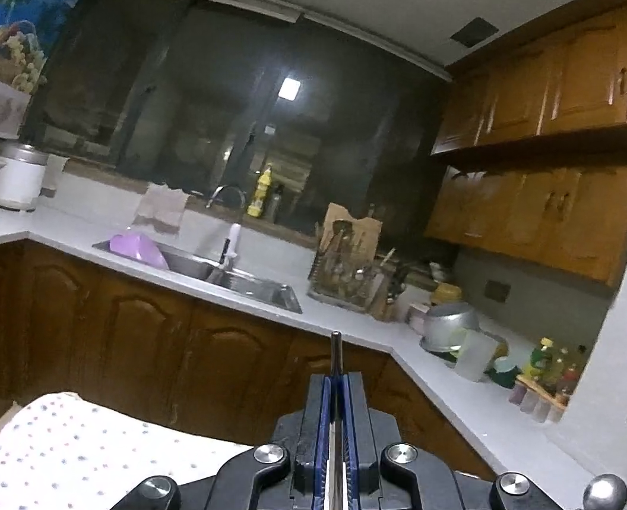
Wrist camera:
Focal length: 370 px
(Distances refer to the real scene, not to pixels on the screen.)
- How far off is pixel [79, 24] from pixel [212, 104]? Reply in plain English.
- About 1.08 meters, straight-line.
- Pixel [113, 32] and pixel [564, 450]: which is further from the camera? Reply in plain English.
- Probably pixel [113, 32].
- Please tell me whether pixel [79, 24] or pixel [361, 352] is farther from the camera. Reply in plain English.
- Pixel [79, 24] is further away.
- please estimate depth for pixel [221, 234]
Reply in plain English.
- About 1.67 meters.
